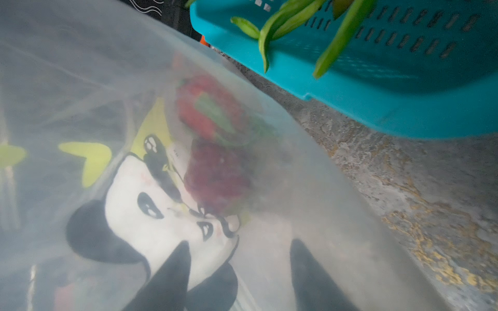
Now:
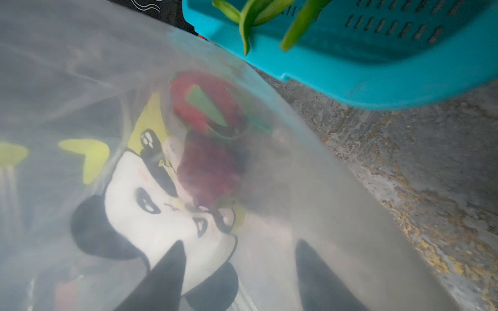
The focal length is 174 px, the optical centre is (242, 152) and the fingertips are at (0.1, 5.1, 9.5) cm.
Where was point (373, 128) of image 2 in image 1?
[384, 140]
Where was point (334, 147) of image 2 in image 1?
[344, 156]
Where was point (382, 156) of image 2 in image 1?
[394, 167]
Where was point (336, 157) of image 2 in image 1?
[344, 169]
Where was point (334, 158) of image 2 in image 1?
[341, 174]
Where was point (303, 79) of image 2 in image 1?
[327, 101]
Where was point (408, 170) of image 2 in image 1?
[420, 182]
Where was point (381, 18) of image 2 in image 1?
[392, 31]
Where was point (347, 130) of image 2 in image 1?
[357, 140]
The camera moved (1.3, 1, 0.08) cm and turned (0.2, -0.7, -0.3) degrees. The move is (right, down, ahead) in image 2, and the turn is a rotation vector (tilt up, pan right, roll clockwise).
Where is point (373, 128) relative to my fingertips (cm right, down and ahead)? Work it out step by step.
Same point in image 1: (384, 140)
Lens distortion: small
Without the rotation = (384, 140) rotated by (-0.2, 0.7, 0.3) degrees = (388, 141)
Shift in x = 388 - 373 = 15 px
Pixels from centre = 388 - 242 = 146 px
Depth = (focal length · move right - pixels from centre · move ahead) / shift = (174 · 1.3 - 146 · 0.08) / 15 = (226.2 - 11.68) / 15 = 214.52 / 15 = 14.3 cm
Right of the camera ≈ 10.8 cm
Down from the camera ≈ -1.8 cm
Offset = (right, down, depth) - fingertips = (10.8, -1.8, 14.3) - (0.1, 5.1, 9.5) = (10.7, -6.9, 4.8) cm
Between the fingers? no
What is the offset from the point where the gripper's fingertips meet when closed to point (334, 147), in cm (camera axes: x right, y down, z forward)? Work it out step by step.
Same point in image 1: (344, 156)
Lens distortion: small
Without the rotation = (344, 156) rotated by (-0.2, 0.7, 0.3) degrees = (347, 157)
Shift in x = 347 - 334 = 13 px
Pixels from centre = 347 - 242 = 105 px
Depth = (focal length · move right - pixels from centre · move ahead) / shift = (174 · 1.3 - 105 · 0.08) / 13 = (226.2 - 8.4) / 13 = 217.8 / 13 = 16.8 cm
Right of the camera = (x - centre x) · depth / focal length = (334 - 242) · 16.8 / 174 = 8.9 cm
Down from the camera = (y - centre y) · depth / focal length = (147 - 152) · 16.8 / 174 = -0.5 cm
Offset = (right, down, depth) - fingertips = (8.9, -0.5, 16.8) - (0.1, 5.1, 9.5) = (8.8, -5.6, 7.3) cm
Between the fingers? no
